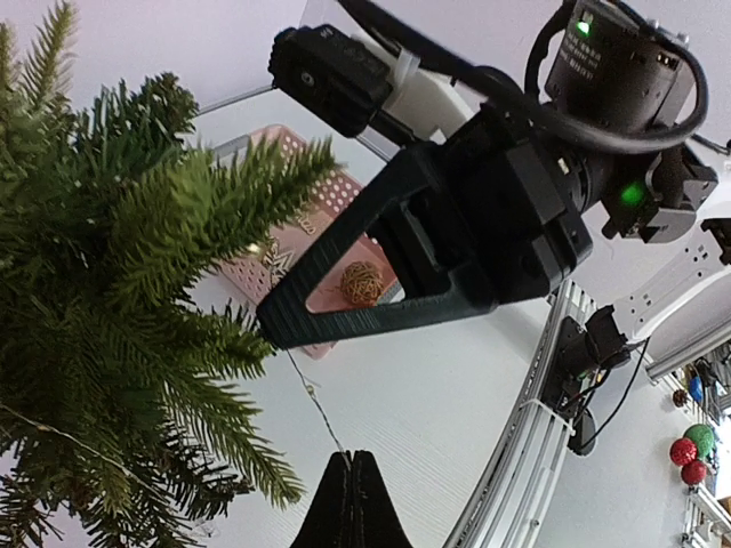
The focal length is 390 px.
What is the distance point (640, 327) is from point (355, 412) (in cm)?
38.9

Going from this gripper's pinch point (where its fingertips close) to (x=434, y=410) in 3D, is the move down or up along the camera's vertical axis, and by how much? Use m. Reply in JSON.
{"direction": "down", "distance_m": 0.128}

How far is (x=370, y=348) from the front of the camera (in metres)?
0.485

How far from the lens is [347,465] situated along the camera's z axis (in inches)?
3.29

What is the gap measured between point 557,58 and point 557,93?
0.018 meters

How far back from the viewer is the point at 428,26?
57.1cm

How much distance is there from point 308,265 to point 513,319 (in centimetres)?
56.3

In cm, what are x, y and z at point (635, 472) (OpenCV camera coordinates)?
(50.1, 36.6, 50.2)

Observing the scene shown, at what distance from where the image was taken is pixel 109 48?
39.7 cm

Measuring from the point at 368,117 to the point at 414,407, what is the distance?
390mm

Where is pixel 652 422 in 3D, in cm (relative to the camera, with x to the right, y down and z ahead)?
(60.5, 31.7, 58.7)

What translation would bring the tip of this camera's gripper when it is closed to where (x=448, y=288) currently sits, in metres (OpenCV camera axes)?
(0.033, -0.045, 0.039)

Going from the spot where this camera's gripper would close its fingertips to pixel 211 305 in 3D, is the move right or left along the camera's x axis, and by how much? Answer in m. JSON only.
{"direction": "left", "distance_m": 0.169}

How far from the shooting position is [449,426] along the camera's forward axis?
1.502 feet

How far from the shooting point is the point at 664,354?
63.9 cm

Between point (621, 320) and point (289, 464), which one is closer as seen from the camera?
point (289, 464)

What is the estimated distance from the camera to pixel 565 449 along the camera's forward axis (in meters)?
0.482

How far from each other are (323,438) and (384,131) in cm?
34.3

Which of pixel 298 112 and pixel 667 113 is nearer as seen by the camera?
pixel 667 113

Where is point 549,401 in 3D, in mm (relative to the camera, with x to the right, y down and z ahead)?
(295, 203, 515)

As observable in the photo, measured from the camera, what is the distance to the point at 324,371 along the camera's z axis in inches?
17.51

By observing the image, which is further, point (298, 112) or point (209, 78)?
point (298, 112)

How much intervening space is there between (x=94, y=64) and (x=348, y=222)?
1.674 ft

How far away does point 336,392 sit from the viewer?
434 mm

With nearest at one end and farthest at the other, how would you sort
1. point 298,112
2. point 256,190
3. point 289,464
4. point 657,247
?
point 256,190 → point 289,464 → point 657,247 → point 298,112

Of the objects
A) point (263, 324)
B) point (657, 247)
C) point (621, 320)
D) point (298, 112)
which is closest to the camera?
point (263, 324)

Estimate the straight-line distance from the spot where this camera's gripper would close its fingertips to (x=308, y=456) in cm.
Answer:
32.6
